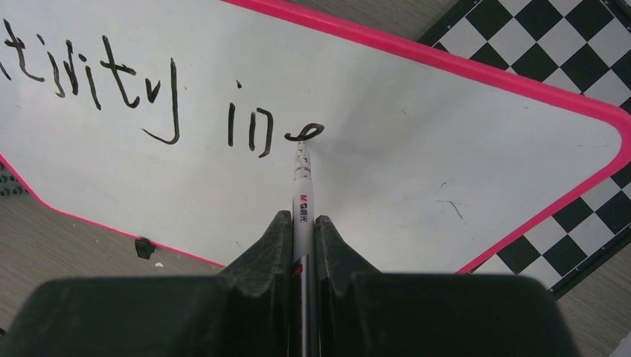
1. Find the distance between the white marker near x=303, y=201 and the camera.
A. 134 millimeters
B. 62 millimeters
A
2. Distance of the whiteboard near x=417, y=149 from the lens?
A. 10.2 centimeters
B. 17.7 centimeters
B
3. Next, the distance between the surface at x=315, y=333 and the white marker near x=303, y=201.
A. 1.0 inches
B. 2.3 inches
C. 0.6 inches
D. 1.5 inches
B
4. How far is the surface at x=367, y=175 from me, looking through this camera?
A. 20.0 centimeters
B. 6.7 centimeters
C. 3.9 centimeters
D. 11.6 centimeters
A
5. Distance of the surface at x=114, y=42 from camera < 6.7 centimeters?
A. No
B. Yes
A
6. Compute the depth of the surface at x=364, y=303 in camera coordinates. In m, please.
0.036 meters
